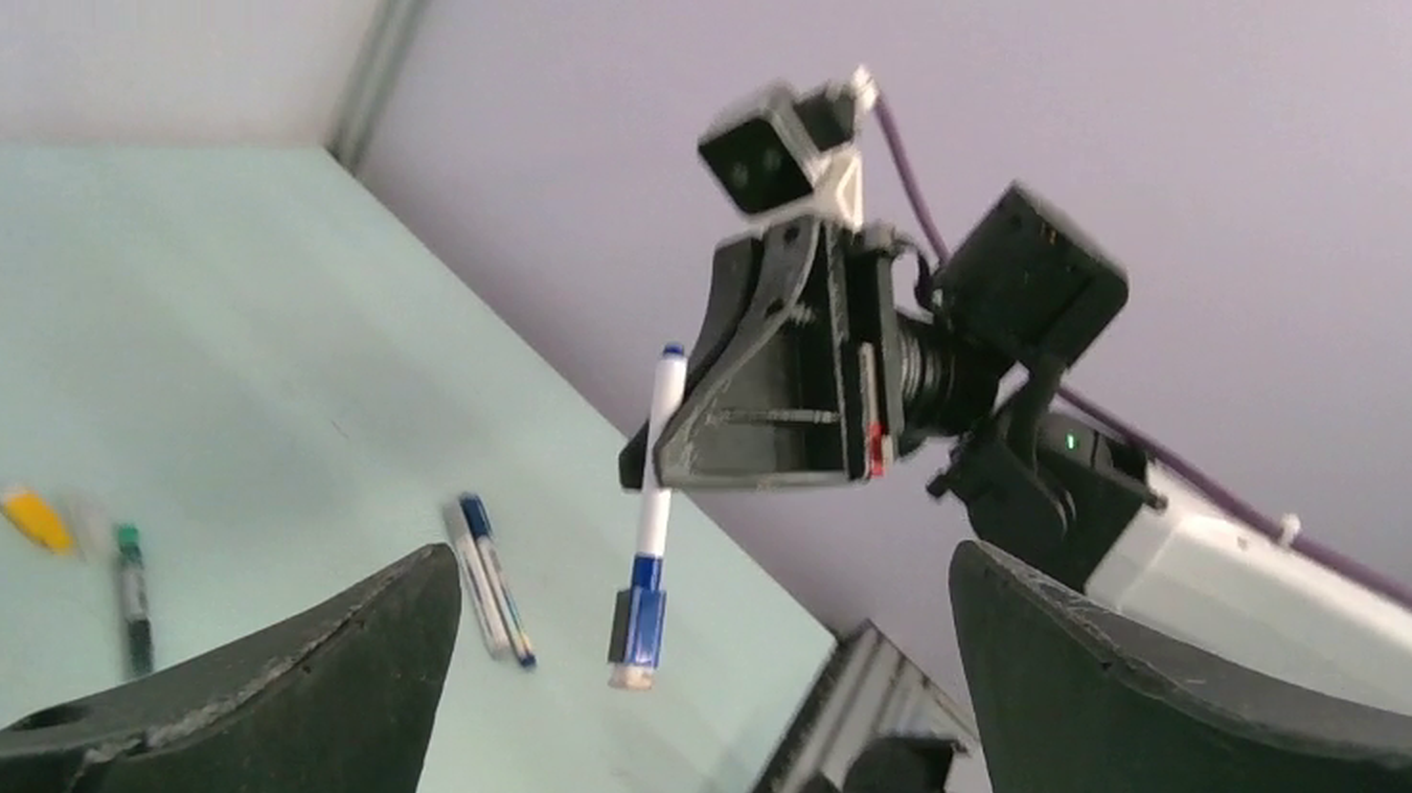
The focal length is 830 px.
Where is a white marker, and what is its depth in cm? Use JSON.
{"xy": [642, 602], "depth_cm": 24.6}
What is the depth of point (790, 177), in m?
0.327
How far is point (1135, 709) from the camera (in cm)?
8.4
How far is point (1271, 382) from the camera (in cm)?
61.4
